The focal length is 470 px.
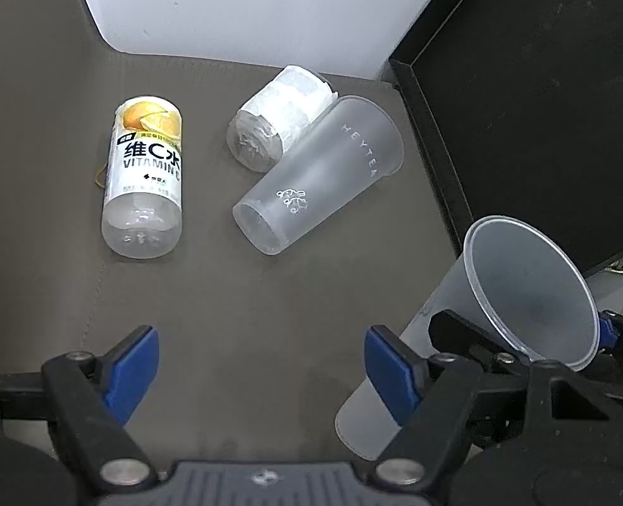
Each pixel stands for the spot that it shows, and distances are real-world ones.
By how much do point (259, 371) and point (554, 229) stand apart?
25.5cm

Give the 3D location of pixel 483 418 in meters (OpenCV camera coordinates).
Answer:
(0.037, 0.035, 0.090)

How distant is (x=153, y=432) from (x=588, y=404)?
235mm

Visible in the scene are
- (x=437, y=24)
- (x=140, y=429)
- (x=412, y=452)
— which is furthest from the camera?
(x=437, y=24)

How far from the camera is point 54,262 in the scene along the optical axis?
272mm

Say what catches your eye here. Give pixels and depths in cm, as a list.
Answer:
- brown worktop [242, 306]: 30.7 cm
- vitamin drink bottle [145, 177]: 28.6 cm
- white wrap [278, 116]: 34.6 cm
- black tray [577, 53]: 31.5 cm

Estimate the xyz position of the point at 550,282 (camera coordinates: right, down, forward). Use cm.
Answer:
(10.3, 1.4, 18.3)

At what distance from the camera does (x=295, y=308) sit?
318 mm

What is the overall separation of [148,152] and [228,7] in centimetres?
16.9

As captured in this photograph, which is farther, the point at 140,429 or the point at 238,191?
the point at 238,191

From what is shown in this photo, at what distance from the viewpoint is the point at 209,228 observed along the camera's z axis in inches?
12.99

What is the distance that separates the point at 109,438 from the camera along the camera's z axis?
0.06 meters

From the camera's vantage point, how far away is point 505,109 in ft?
1.28

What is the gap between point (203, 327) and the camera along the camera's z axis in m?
0.29

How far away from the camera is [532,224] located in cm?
36.7

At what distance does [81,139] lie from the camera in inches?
12.86

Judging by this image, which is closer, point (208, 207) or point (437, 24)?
point (208, 207)
